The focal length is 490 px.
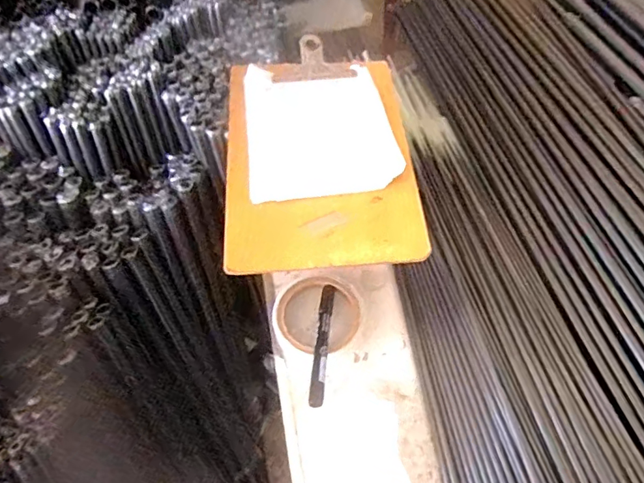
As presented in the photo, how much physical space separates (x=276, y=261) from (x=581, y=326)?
13.11 inches

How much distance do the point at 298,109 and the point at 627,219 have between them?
0.409 metres

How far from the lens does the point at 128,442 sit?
0.647 metres

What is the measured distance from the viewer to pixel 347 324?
0.530 m

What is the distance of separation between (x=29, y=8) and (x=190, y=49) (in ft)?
0.843

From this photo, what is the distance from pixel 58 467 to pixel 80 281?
225 millimetres

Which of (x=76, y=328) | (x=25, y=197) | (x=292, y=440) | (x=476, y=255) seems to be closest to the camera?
(x=292, y=440)

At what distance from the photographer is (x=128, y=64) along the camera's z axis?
28.90 inches

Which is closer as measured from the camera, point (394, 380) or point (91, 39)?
point (394, 380)

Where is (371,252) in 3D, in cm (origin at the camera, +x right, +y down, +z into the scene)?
(4.7, 1.0, 45.3)

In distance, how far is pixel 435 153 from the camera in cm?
63.9

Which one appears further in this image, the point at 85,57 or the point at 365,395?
the point at 85,57

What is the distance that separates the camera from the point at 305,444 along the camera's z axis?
18.53 inches

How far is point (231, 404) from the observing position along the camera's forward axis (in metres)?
0.853

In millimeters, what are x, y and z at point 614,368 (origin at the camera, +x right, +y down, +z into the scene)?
(301, 131, 480)

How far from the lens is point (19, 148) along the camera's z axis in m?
0.736

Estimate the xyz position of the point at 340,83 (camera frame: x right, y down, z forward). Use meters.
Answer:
(0.023, -0.189, 0.583)

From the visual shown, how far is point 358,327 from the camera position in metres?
0.528

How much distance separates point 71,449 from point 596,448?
1.816 feet

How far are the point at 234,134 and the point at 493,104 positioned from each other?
1.230ft

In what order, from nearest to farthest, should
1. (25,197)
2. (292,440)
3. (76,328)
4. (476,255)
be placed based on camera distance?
(292,440), (476,255), (76,328), (25,197)

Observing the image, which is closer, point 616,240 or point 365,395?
point 365,395

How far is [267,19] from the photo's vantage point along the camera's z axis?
0.767m
